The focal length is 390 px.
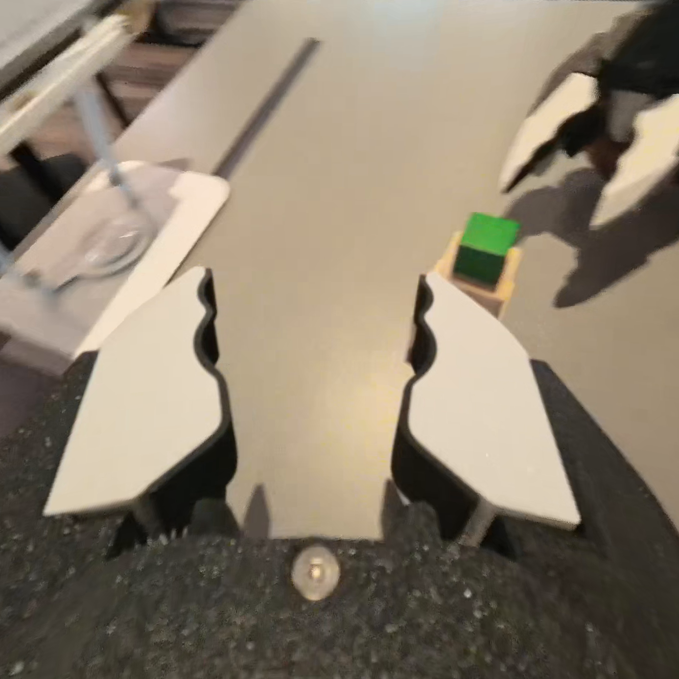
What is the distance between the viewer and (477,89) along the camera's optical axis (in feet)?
1.45

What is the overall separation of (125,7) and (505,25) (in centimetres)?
48.0

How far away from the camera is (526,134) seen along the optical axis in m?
0.27

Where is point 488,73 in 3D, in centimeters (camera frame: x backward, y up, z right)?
(-45.4, 32.5, 17.9)

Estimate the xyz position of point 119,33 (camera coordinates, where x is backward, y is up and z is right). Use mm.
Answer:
(-256, 225, -161)

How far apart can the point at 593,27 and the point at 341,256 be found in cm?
47.4

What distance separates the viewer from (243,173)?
1.347ft

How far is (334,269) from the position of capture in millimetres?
344

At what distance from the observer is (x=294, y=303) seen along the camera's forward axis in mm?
331

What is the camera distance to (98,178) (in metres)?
0.42

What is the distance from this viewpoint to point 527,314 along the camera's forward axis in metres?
0.31

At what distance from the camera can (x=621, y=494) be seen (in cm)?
6.8

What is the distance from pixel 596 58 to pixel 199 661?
1.214 feet

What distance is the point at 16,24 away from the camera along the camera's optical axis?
0.21 m

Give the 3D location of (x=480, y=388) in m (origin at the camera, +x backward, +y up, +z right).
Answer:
(-0.085, -0.009, 0.029)

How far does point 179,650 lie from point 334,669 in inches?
0.66

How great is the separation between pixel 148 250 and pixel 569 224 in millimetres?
385
